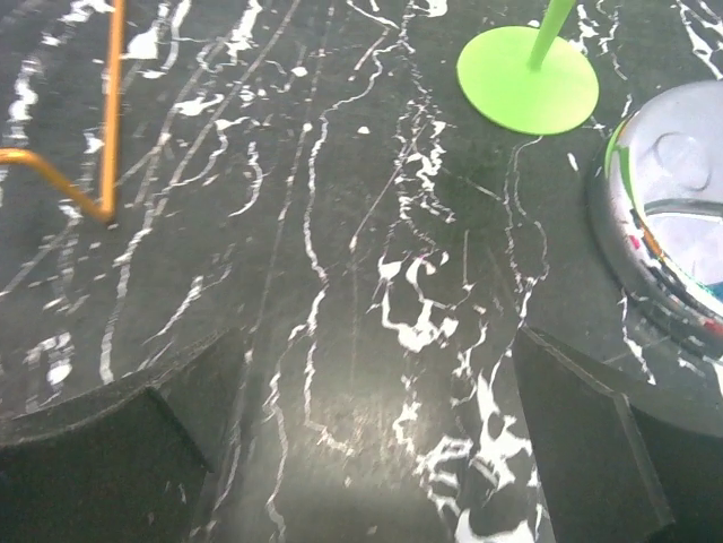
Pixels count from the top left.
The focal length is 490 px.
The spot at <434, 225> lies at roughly 216 mm from the camera.
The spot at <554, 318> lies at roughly 200 mm from the camera.
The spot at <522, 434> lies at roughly 180 mm from the camera.
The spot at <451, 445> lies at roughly 178 mm from the camera.
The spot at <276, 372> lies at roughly 187 mm from the camera.
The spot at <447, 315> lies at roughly 199 mm from the camera.
